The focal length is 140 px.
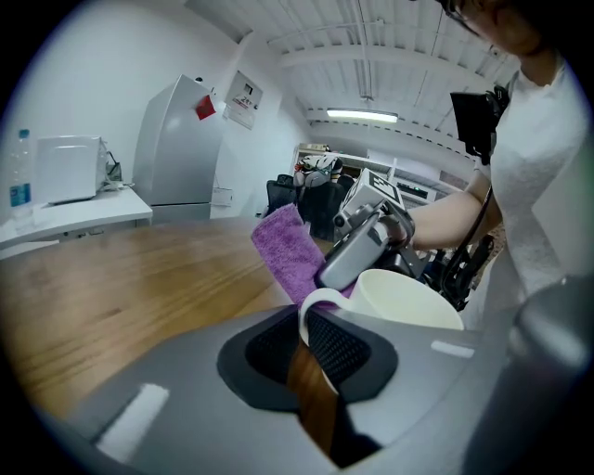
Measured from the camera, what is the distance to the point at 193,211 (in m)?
0.987

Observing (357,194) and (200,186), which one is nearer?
(357,194)

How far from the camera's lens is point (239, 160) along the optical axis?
162.0 centimetres

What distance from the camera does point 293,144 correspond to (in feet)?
8.882

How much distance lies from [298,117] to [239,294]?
11.678 ft

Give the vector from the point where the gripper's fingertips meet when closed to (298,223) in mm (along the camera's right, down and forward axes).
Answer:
(-9, -65, 12)

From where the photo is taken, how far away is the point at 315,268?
0.121 meters

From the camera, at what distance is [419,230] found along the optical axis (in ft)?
0.606

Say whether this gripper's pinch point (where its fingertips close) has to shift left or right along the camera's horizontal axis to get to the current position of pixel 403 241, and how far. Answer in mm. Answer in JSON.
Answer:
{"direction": "right", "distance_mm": 128}

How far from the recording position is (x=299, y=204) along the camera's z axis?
1.370 metres

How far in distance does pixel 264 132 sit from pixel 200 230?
213.9cm

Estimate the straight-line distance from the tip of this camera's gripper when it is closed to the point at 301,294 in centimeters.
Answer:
1.0

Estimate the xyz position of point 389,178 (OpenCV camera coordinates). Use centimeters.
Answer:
(174.0, -112.9, 234.4)

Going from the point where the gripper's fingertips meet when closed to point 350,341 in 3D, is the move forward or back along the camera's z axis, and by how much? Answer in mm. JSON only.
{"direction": "back", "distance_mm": 49}

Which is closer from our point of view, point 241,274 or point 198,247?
point 241,274

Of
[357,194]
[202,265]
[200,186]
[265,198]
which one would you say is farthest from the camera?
[265,198]

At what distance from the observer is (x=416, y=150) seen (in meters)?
2.454

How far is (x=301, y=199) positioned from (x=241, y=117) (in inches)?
52.75

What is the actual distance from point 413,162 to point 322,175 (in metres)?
3.342

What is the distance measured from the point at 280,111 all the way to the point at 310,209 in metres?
2.046

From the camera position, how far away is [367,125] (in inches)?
106.58

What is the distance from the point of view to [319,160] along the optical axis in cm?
101.2

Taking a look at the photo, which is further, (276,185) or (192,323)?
(276,185)

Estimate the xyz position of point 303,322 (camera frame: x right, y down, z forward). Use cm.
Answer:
(0.3, 6.8, 10.0)

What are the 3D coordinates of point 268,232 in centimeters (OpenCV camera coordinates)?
(-2.7, -0.3, 11.9)

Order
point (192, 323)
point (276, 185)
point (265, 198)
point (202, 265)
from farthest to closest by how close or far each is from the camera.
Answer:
point (265, 198) → point (276, 185) → point (202, 265) → point (192, 323)

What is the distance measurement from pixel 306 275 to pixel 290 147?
313.3 cm
